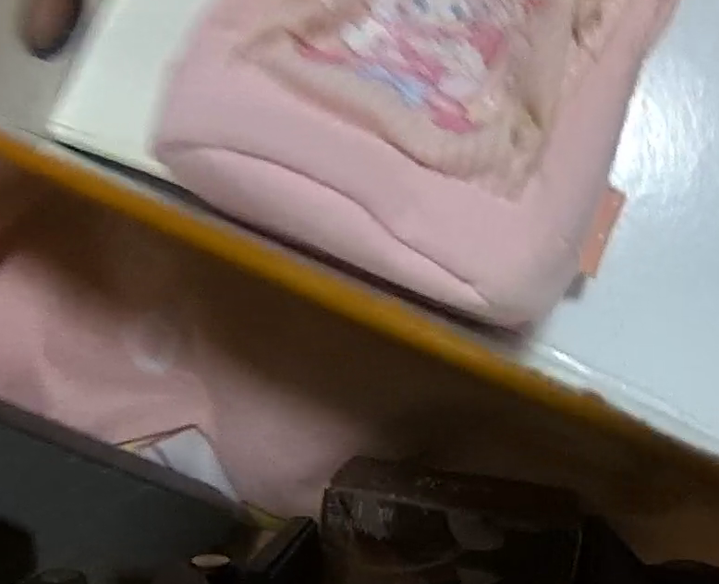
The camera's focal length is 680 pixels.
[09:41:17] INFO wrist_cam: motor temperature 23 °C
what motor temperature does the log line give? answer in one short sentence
the log gives a motor temperature of 23 °c.
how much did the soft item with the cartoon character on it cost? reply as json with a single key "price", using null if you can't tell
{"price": null}
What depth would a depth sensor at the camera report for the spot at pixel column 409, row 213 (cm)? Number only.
12.1
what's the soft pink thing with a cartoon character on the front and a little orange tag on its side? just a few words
a pink bag or pouch
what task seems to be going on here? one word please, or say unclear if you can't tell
unclear
